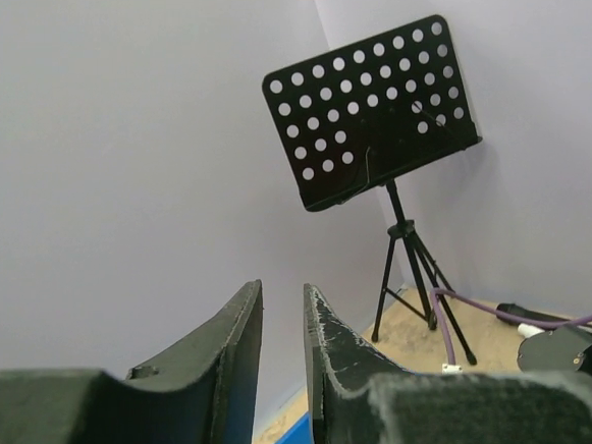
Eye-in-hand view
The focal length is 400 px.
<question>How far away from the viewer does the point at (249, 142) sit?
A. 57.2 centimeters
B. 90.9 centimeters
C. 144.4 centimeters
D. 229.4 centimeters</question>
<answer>B</answer>
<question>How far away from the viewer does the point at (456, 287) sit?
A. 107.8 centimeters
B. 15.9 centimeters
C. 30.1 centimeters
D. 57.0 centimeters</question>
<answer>A</answer>
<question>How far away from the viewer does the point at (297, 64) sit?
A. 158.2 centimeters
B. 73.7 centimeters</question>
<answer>B</answer>
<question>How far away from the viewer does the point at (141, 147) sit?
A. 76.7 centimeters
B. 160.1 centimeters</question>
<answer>A</answer>
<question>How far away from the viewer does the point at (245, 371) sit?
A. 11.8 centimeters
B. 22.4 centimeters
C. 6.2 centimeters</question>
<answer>A</answer>
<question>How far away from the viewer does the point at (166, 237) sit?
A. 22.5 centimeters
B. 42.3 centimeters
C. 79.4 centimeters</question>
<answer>C</answer>
